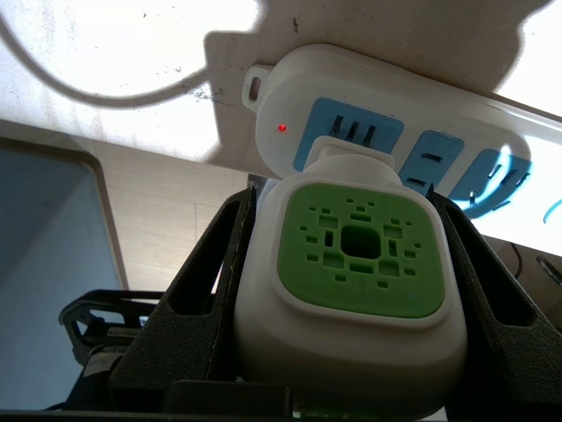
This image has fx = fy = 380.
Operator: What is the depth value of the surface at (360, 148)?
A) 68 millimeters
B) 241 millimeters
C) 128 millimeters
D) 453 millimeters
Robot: C
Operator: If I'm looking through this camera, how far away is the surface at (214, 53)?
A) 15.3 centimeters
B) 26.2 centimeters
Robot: A
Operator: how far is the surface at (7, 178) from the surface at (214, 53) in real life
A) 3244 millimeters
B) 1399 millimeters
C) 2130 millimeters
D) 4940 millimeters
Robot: B
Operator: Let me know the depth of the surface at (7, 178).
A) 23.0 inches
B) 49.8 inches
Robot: B
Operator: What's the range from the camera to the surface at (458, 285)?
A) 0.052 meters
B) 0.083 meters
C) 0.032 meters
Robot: B
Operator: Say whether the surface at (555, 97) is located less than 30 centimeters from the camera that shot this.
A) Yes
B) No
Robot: A
